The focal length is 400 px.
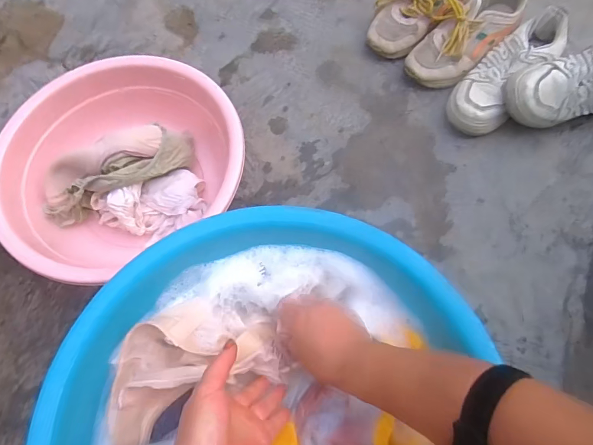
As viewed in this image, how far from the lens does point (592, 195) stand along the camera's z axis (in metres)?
0.62

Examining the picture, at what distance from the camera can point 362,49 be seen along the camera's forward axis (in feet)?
2.53

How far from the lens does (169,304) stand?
492 millimetres

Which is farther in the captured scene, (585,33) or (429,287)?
(585,33)

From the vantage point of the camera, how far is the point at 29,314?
23.31 inches

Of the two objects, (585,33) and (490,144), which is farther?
(585,33)

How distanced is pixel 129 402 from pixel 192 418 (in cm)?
11.2

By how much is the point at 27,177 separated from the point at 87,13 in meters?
0.43

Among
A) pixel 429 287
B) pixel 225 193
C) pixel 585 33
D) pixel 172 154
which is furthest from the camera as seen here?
pixel 585 33

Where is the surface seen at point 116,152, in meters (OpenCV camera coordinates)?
(-0.257, -0.100, 0.567)

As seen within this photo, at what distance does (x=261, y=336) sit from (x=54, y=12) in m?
0.82

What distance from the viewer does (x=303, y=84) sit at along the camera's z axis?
29.19 inches

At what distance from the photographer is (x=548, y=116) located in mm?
636

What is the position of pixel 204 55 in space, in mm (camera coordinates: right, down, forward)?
(-177, -321, 768)

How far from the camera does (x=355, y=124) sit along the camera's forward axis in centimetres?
70.6

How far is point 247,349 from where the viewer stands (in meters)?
0.45

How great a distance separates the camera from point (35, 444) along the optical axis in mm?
377

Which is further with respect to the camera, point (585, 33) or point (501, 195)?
point (585, 33)

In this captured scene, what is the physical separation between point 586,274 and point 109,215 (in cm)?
69.9

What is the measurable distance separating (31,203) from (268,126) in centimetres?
39.3

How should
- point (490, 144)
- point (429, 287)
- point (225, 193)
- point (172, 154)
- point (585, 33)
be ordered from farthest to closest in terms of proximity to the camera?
point (585, 33), point (490, 144), point (172, 154), point (225, 193), point (429, 287)

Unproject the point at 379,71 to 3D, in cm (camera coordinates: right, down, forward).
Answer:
(15.3, -28.0, 74.9)

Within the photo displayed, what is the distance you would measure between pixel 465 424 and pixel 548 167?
52.6 cm
